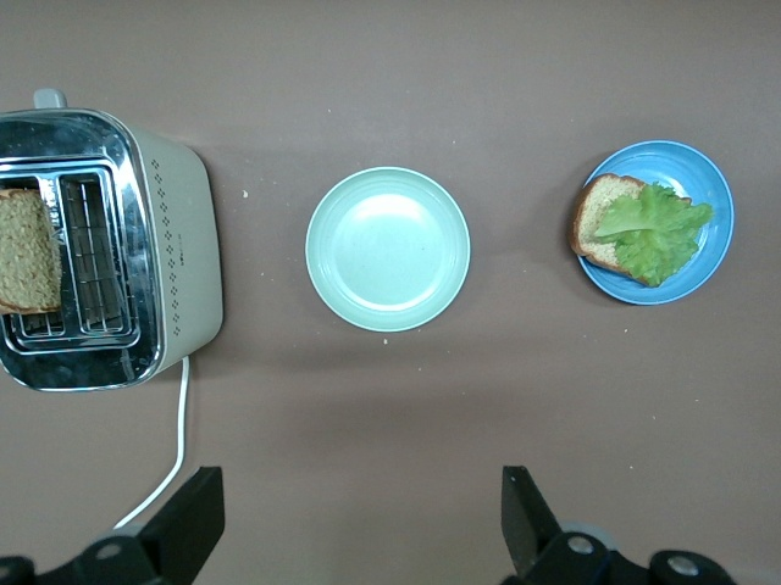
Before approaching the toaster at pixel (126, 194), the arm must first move 22.0 cm to the left and 12.9 cm up.
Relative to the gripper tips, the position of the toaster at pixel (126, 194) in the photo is higher.
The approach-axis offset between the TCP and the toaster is 25.0 cm.
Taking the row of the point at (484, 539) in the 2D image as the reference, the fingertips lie above it.
